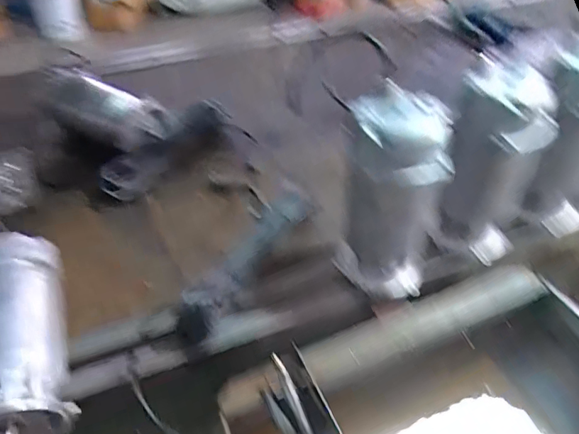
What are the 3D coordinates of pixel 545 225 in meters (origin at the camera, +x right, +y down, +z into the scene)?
(0.465, 0.015, 0.870)

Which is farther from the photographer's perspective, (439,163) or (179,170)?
(179,170)

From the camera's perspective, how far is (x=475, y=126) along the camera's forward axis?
70.3 cm

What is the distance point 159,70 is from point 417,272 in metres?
1.112

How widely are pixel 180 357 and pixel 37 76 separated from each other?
3.101 ft

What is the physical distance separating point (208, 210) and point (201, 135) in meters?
0.197

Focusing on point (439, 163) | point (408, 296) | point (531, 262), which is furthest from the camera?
point (531, 262)

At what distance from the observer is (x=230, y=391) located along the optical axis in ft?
2.137

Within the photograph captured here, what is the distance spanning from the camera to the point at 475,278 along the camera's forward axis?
2.579ft

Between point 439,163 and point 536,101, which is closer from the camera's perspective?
point 439,163

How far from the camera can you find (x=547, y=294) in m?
0.773

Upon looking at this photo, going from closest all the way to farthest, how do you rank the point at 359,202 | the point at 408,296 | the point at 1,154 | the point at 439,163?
1. the point at 439,163
2. the point at 359,202
3. the point at 408,296
4. the point at 1,154

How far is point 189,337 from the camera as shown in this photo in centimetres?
70.4

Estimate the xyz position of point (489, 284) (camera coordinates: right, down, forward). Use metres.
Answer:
(0.321, 0.109, 0.770)

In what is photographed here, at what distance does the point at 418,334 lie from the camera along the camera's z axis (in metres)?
0.721

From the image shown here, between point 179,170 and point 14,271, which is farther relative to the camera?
point 179,170

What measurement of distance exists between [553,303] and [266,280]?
0.467 meters

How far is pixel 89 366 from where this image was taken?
67.6 cm

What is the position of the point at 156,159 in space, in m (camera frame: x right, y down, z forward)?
(-0.284, -0.122, 1.013)

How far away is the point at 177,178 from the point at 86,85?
0.320 meters

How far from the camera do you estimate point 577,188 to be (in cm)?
86.3

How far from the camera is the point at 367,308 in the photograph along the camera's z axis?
2.493 feet

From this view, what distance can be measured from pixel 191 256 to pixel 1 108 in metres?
0.768
